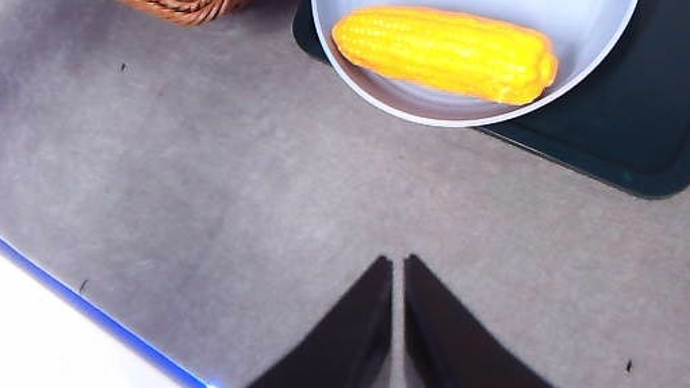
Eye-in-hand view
Prompt: is the corn at column 490, row 60 thinner than 0.8 in across
Write 1 for yes and 0 for no.
Response: 0

Prompt: Figure out the length of the corn at column 490, row 60. Roughly is fine.
Response: ~5 in

Prompt: Distance of the corn at column 490, row 60 from the lens? Roughly is fine.
Response: ~13 in

